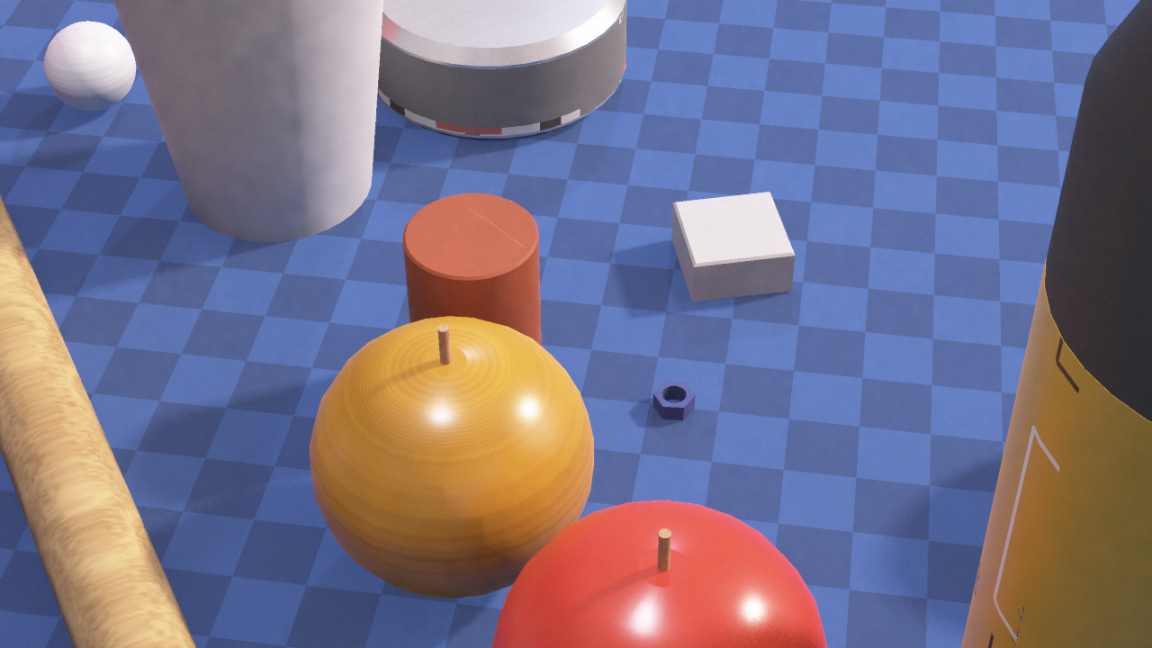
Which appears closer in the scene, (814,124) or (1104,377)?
(1104,377)

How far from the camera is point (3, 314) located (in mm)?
483

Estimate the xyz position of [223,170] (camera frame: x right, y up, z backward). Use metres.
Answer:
(-0.100, 0.044, -0.523)

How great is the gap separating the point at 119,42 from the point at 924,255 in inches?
10.20

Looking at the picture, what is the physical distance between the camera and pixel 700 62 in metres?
0.61

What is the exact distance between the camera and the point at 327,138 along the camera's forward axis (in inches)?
20.55

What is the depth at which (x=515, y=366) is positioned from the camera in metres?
0.42

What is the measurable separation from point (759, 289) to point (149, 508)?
0.18 m

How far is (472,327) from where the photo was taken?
1.404ft

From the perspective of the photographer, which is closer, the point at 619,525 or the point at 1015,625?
the point at 1015,625

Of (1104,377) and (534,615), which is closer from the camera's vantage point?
(1104,377)

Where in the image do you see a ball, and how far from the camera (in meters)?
(90, 66), 0.574 meters

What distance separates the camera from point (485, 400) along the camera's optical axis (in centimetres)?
40.9

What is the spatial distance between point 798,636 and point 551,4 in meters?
0.27

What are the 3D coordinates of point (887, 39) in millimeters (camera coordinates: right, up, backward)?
(105, 96, -621)

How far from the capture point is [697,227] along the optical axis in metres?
0.53

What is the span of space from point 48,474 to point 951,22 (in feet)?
1.13

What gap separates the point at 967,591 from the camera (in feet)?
1.46
